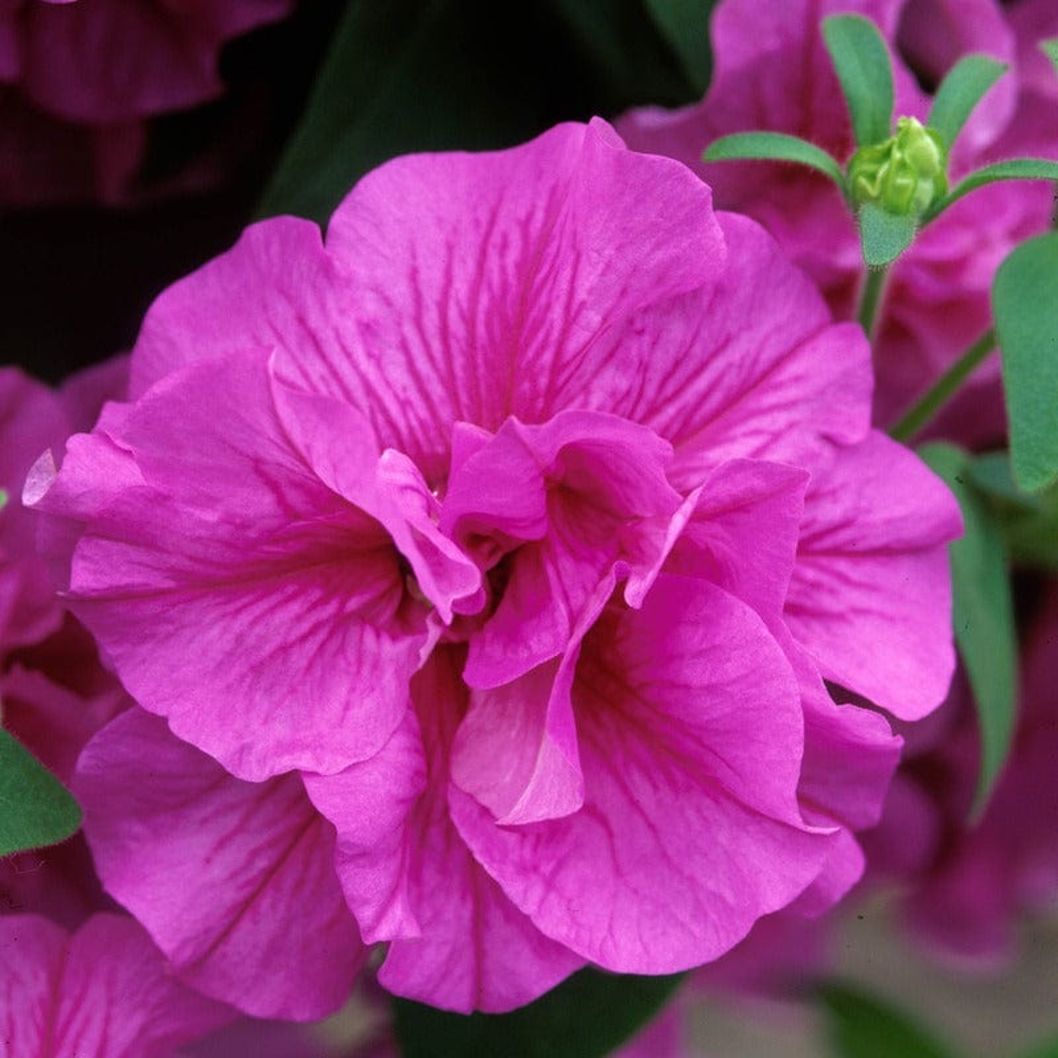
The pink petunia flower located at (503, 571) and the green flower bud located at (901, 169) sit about 5 cm from each other.
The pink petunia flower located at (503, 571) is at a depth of 20 cm.
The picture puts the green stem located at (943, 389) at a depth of 23 cm.
